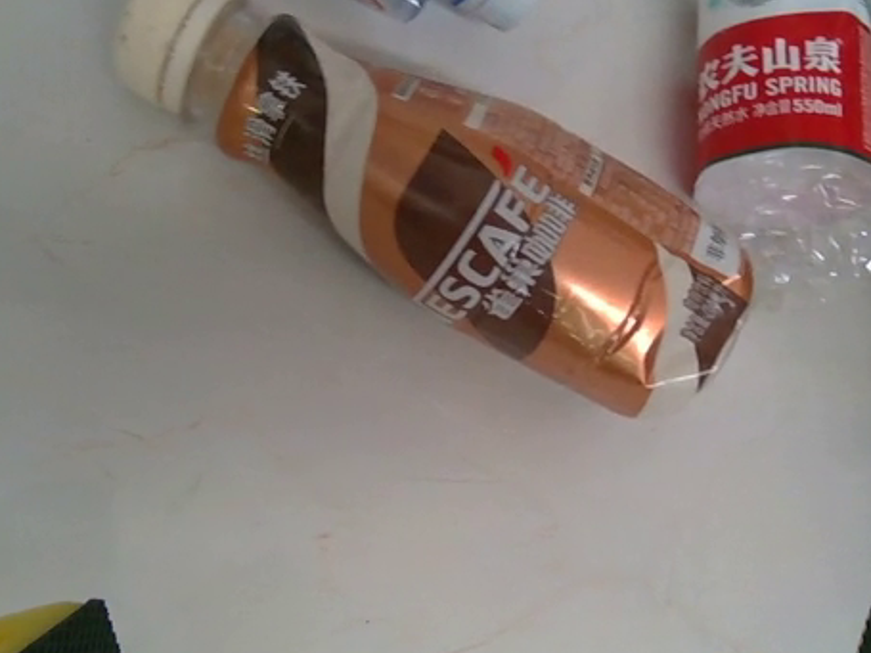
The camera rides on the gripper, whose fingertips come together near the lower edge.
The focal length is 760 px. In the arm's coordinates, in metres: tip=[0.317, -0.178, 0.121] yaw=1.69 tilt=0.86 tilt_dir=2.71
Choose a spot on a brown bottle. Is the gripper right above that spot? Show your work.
Brown bottle: at (510, 226)
Going straight down, the gripper lands at: (261, 599)
Error right in the picture ≈ 0.038 m
Error up in the picture ≈ 0.083 m
Picture right, in the arm's axes = (cos(yaw), sin(yaw)) = (cos(1.69), sin(1.69)) = (-0.119, 0.993)
Picture up, in the arm's axes = (-sin(yaw), cos(yaw)) = (-0.993, -0.119)
Move = error right × picture right + error up × picture up = 0.038 × (-0.119, 0.993) + 0.083 × (-0.993, -0.119) = (-0.087, 0.028) m
New position = tip + move = (0.317, -0.178) + (-0.087, 0.028) = (0.230, -0.150) m
Length of the move = √((-0.087)² + 0.028²) = 0.091 m
Lined up (within 0.02 m)? 0.091 ≥ 0.02, so no
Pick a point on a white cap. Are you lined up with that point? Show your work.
White cap: at (177, 4)
Going straight down, the gripper lands at: (261, 599)
Error right in the picture ≈ -0.035 m
Error up in the picture ≈ 0.129 m
Picture right, in the arm's axes = (cos(yaw), sin(yaw)) = (cos(1.69), sin(1.69)) = (-0.119, 0.993)
Picture up, in the arm's axes = (-sin(yaw), cos(yaw)) = (-0.993, -0.119)
Move = error right × picture right + error up × picture up = -0.035 × (-0.119, 0.993) + 0.129 × (-0.993, -0.119) = (-0.124, -0.050) m
New position = tip + move = (0.317, -0.178) + (-0.124, -0.050) = (0.193, -0.228) m
Length of the move = √((-0.124)² + (-0.050)²) = 0.134 m
Lined up (within 0.02 m)? 0.134 ≥ 0.02, so no
